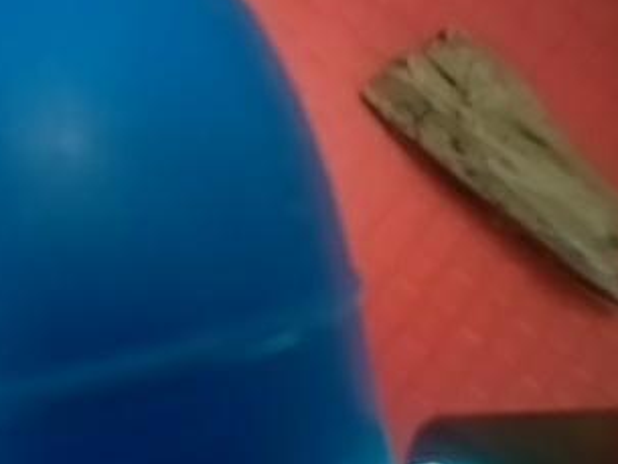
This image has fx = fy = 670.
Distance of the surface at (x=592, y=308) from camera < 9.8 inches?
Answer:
yes
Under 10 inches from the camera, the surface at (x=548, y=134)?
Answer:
yes
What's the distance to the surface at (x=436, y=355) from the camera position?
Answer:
5.6 inches
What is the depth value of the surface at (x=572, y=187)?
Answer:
5.5 inches
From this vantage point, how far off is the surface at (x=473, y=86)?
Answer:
5.4 inches
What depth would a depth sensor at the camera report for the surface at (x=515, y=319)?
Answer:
5.8 inches
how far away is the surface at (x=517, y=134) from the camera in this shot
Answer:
5.4 inches
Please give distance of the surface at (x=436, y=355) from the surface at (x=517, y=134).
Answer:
1.8 inches
